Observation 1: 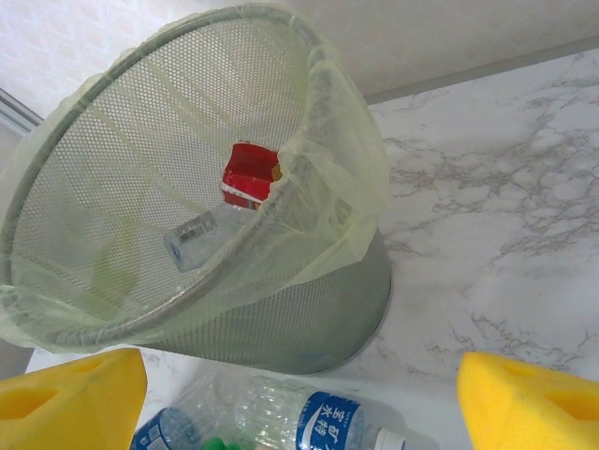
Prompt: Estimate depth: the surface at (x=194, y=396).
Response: 0.458 meters.

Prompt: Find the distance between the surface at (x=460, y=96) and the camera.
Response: 0.505 meters.

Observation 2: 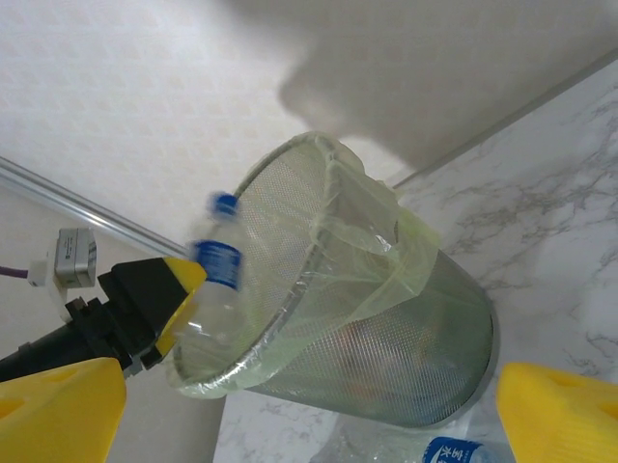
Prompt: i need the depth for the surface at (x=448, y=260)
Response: 0.420 meters.

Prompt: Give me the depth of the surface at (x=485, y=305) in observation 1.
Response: 0.372 meters.

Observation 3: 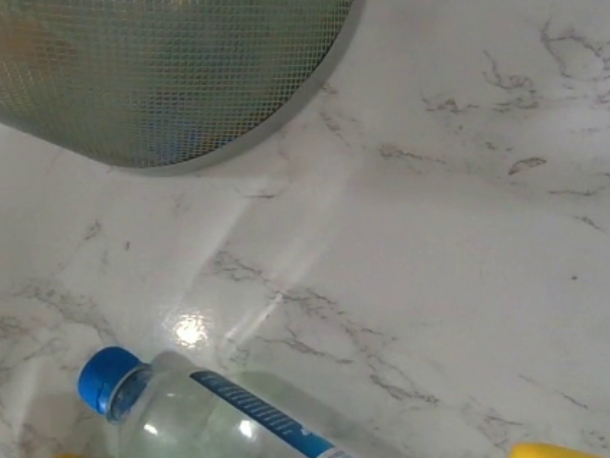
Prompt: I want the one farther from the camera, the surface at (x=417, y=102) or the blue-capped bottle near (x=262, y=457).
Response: The surface at (x=417, y=102).

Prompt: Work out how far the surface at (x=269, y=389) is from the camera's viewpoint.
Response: 0.263 meters.

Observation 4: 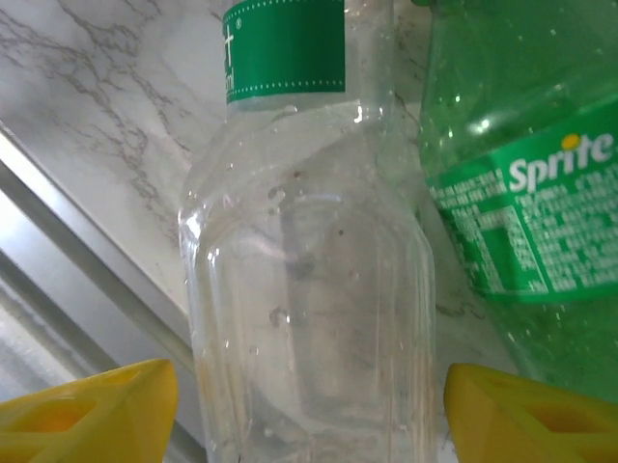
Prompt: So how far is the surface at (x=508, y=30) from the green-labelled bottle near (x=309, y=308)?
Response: 0.104 meters.

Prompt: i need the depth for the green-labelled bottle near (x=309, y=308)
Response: 0.130 meters.

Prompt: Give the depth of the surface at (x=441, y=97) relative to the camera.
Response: 0.115 meters.

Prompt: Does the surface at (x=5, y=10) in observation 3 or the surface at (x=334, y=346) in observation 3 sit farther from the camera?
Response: The surface at (x=334, y=346) in observation 3.

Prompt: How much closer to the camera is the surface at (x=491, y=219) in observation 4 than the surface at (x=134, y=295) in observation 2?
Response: 0.194 meters.

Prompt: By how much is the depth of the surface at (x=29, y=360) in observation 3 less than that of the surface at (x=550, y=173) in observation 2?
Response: 0.162 meters.

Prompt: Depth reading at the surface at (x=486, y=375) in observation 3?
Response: 0.236 meters.

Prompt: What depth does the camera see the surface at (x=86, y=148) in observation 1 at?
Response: 0.326 meters.

